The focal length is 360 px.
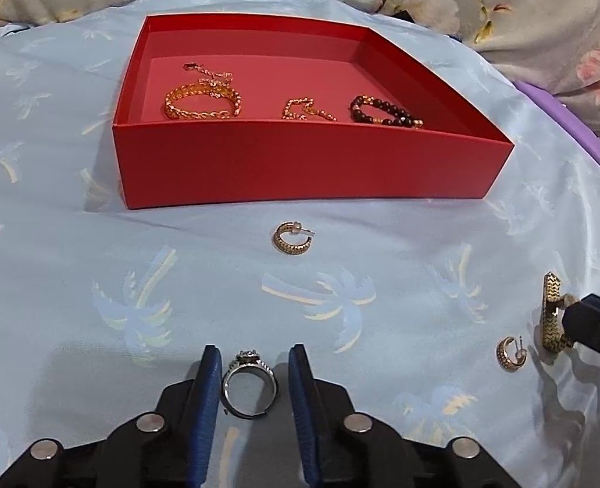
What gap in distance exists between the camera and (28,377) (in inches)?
3.90

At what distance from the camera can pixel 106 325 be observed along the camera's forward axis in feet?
0.404

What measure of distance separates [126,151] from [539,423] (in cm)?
23.3

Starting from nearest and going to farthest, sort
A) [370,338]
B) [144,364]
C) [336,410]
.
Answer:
1. [336,410]
2. [144,364]
3. [370,338]

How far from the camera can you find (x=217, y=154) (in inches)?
6.20

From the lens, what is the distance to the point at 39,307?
11.9 cm

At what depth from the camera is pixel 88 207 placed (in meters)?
0.162

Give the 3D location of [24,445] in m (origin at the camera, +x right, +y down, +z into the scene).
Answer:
(-0.094, 0.071, 0.082)

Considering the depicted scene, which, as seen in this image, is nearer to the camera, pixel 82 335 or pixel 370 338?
pixel 82 335

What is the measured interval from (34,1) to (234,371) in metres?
0.618

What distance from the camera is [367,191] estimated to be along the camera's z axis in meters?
0.203

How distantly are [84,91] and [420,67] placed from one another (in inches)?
11.68

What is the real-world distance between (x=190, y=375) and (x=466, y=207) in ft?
0.666

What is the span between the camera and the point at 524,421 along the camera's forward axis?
5.09 inches

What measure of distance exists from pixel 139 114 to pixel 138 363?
0.173 metres

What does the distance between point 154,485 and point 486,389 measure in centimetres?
14.2

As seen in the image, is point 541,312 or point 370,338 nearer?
point 370,338

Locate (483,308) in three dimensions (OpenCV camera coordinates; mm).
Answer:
(98, 32, 170)

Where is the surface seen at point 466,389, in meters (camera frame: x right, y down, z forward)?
(0.075, 0.062, 0.136)

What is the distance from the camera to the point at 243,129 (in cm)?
15.1

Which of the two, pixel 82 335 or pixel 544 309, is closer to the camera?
pixel 82 335

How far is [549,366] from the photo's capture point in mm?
153

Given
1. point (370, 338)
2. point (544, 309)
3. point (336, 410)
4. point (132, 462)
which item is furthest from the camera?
point (544, 309)
